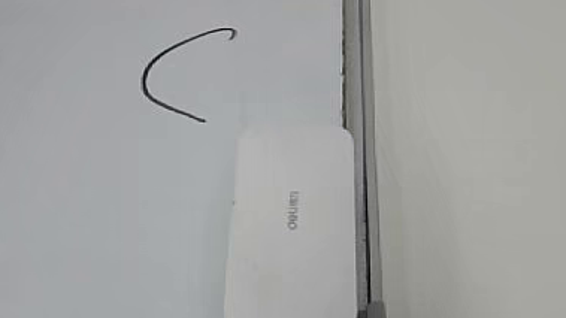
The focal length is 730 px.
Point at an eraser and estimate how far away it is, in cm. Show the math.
Location: (290, 236)
Edges: (229, 239), (357, 239)
Apparent span = 357 − 229 = 128 px
Physical span ≈ 6.2 cm
Depth = focal length × physical span ÷ apparent span = 730 × 6.2 ÷ 128 = 35.4 cm
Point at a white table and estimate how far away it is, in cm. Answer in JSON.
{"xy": [551, 124], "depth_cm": 42.4}
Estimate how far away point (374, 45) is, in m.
0.468
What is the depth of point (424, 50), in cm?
46.4
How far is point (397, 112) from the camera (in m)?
0.433
